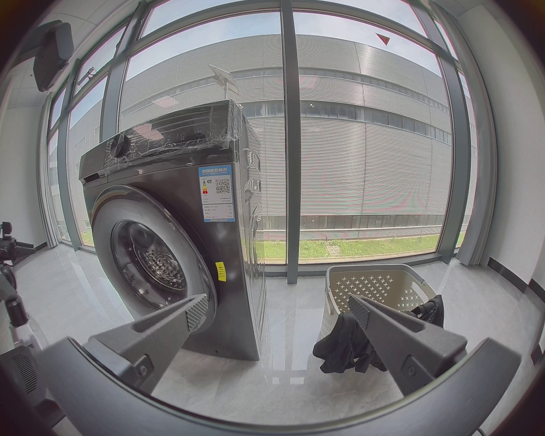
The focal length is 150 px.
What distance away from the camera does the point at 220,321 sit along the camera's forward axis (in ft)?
1.240

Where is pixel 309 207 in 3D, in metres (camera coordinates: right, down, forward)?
(0.231, -0.066, 0.937)

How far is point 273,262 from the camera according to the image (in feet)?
3.461

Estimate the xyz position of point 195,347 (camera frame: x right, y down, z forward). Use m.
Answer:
(-0.309, 0.511, 0.447)

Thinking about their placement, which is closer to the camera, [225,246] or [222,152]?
[222,152]

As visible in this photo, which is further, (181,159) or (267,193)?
(267,193)

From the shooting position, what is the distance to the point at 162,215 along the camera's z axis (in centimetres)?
24.7

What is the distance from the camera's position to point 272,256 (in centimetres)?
104.1

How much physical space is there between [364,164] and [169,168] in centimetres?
100.2

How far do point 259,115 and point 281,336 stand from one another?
1.153 metres

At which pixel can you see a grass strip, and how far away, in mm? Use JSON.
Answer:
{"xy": [356, 247], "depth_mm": 1008}

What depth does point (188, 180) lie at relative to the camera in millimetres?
266

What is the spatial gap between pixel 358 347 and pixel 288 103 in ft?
3.180

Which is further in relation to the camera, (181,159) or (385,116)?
(385,116)

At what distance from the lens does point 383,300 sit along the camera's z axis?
20.41 inches

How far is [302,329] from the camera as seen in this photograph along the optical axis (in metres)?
0.607

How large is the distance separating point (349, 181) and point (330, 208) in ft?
0.692

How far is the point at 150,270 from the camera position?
1.437 feet
